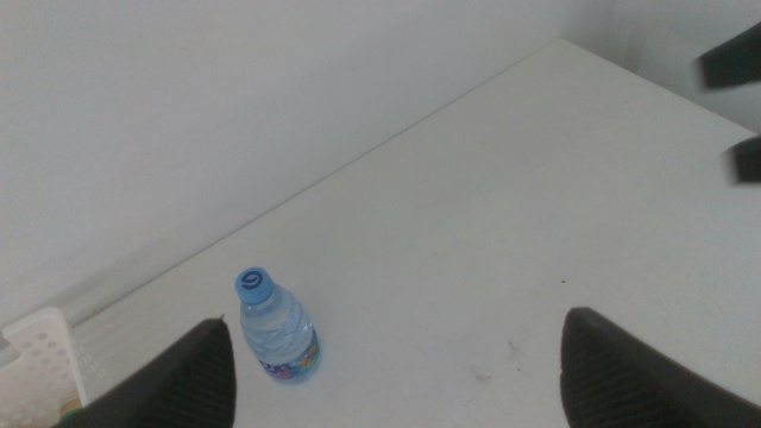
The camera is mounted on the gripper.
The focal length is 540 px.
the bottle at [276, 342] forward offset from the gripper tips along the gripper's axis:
33.9 cm
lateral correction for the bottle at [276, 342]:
Left by 10.5 cm
